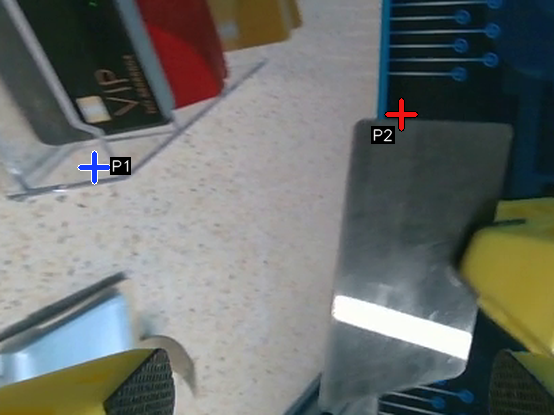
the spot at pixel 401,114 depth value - 0.715m
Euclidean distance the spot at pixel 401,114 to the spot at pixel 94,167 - 0.537m
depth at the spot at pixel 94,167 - 0.258m
